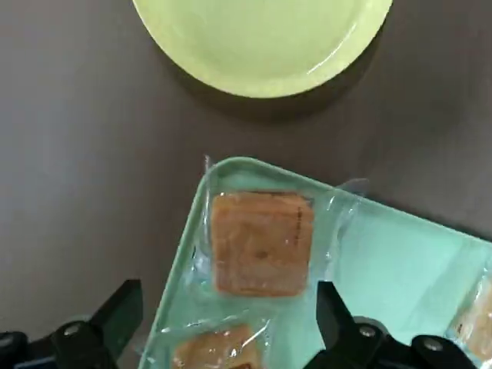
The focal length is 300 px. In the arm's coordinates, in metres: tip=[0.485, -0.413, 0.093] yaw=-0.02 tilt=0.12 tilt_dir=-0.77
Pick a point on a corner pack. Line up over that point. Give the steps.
Corner pack: pixel (260, 242)
Going straight down, the gripper lands at: (229, 244)
Offset right in the image ≈ 0.021 m
Offset up in the image ≈ 0.001 m
Image right, in the arm's axes = (cos(yaw), sin(yaw)) = (cos(-0.02), sin(-0.02)) = (1.000, -0.020)
Image up, in the arm's axes = (-sin(yaw), cos(yaw)) = (0.020, 1.000)
Move = offset right * image right + offset up * image up = 0.021 * (1.000, -0.020) + 0.001 * (0.020, 1.000) = (0.021, 0.001) m
Target = tip + move = (0.485, -0.413) + (0.021, 0.001) = (0.506, -0.412) m
Length of the move = sqrt(0.021^2 + 0.001^2) = 0.021 m
Lined up to begin with (within 0.02 m)? 0.021 >= 0.02, so no
